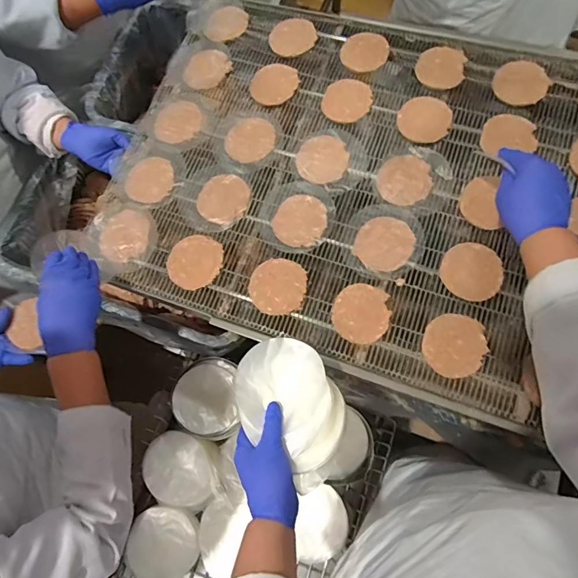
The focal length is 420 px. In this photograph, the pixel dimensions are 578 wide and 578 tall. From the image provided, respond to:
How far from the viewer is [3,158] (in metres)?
0.854

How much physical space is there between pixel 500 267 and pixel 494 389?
17.4 cm

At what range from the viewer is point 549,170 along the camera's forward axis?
1.573 ft

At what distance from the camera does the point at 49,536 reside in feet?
1.495

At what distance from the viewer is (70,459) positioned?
523 millimetres

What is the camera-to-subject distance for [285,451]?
505 mm

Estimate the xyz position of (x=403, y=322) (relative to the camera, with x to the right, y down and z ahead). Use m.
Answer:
(0.164, 0.048, 0.603)

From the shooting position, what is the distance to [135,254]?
2.228 ft

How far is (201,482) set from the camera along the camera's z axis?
2.545 ft

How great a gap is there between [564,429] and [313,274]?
37.1 cm

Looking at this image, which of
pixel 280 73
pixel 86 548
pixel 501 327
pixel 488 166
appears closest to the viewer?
pixel 86 548

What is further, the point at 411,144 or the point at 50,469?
the point at 411,144

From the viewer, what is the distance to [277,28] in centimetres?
79.3

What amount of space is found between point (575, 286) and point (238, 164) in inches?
20.43

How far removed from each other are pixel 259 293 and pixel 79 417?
0.289 m

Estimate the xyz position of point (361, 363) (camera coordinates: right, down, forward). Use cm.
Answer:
(10.4, 10.6, 60.2)

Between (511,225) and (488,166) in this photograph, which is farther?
(488,166)

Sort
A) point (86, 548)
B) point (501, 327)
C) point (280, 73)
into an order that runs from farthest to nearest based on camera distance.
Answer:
1. point (280, 73)
2. point (501, 327)
3. point (86, 548)

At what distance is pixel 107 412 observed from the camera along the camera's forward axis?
22.06 inches

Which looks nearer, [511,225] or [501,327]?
[511,225]

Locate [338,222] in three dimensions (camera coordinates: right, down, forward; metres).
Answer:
(0.079, -0.105, 0.662)

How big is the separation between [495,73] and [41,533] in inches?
36.27

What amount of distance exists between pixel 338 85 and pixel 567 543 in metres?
0.710
